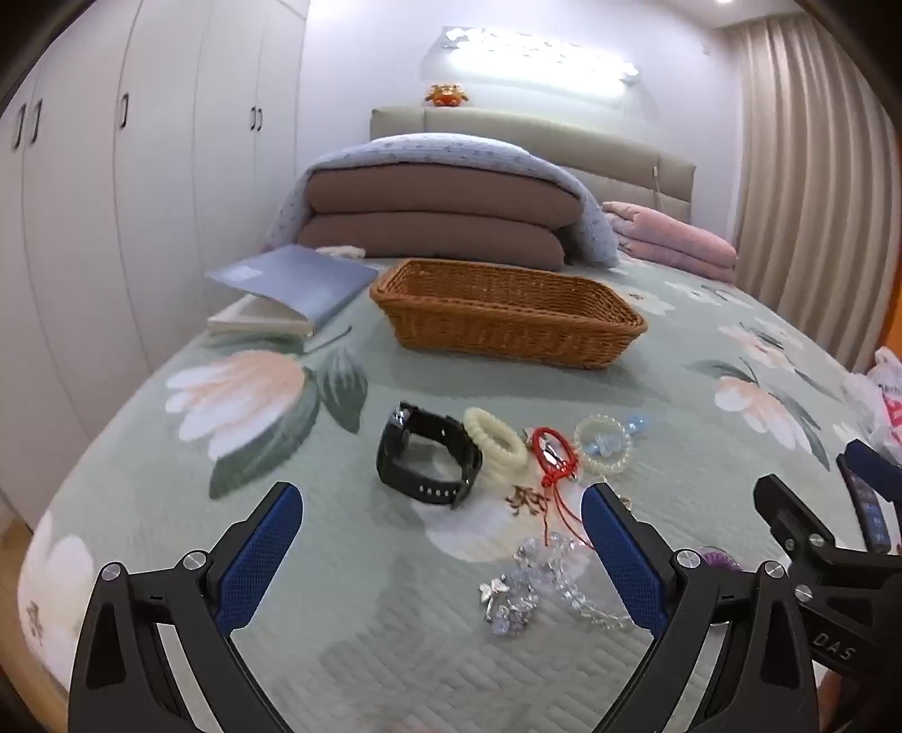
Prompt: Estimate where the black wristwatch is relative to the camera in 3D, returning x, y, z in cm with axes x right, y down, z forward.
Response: [-2.2, 2.0, 21.3]

